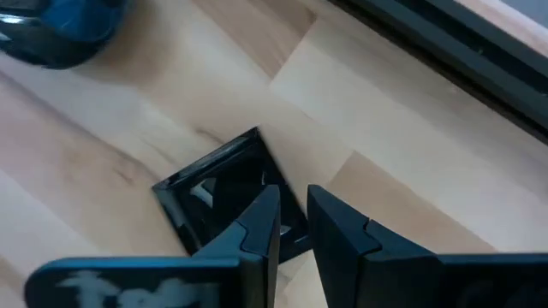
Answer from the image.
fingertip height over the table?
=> 39 mm
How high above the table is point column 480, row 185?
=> 0 mm
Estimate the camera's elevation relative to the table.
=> 148 mm
